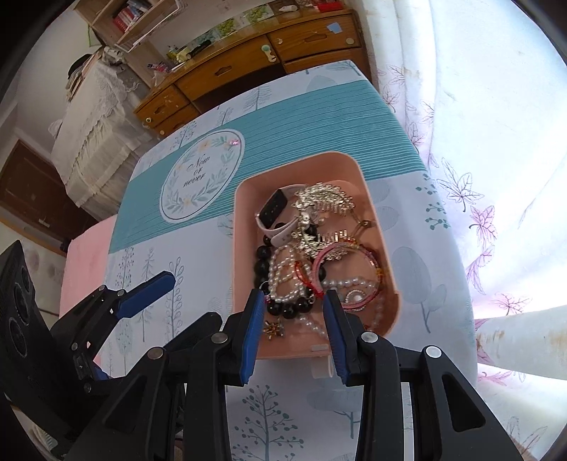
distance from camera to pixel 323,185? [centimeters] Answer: 19.5cm
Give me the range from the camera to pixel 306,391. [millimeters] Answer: 167mm
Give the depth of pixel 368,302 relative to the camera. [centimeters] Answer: 16.9cm
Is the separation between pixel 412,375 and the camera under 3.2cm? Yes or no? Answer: no
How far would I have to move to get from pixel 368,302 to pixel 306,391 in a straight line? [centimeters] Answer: 10.1cm
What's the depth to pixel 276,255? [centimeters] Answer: 21.9cm
